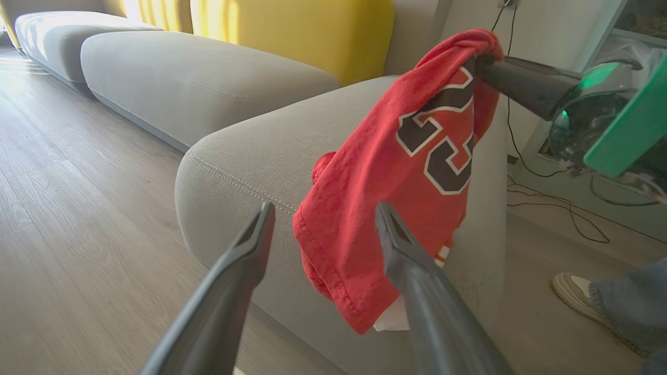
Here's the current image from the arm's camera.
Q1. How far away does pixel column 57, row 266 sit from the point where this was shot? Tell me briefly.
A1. Around 22.9 in.

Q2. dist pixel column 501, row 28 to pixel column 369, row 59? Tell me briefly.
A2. roughly 25.6 in

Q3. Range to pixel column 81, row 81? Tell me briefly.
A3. Estimated at 49.4 in.

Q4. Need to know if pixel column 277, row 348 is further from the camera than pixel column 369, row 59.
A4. Nope

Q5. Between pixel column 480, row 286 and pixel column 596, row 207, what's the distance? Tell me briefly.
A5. Just about 52.1 in.

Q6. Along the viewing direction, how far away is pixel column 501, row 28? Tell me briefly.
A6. It's 45.5 in away.

